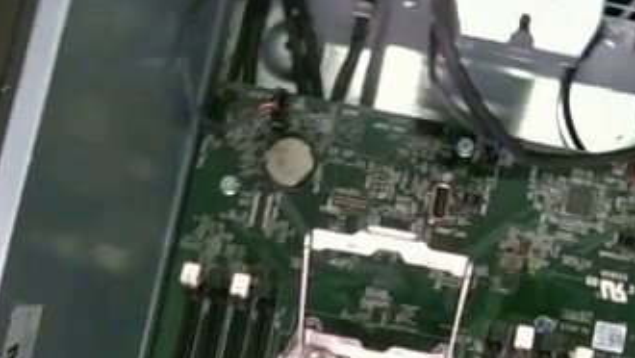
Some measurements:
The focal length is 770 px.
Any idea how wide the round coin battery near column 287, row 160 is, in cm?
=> 2.1 cm
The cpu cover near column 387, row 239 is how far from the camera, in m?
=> 0.318 m
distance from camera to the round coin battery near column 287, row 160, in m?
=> 0.318 m
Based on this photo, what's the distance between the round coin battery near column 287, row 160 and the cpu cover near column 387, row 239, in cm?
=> 5.3 cm
